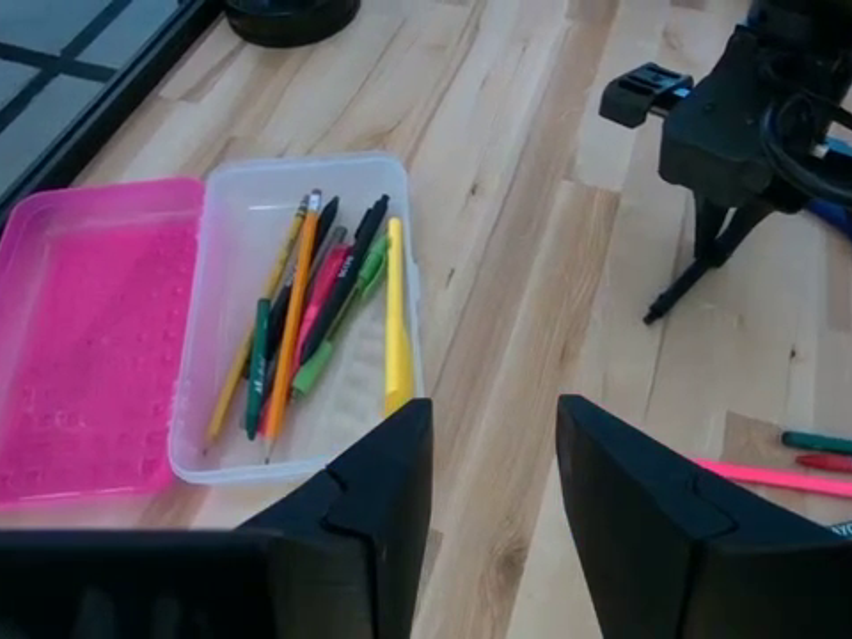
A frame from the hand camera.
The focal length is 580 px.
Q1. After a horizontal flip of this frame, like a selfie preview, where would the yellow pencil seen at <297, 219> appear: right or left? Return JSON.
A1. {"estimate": "right"}

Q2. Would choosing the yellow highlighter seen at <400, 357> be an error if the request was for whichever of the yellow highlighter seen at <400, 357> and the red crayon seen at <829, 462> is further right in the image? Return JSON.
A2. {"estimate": "yes"}

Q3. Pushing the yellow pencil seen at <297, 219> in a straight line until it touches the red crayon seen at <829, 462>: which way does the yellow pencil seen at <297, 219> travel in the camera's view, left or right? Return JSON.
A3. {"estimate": "right"}

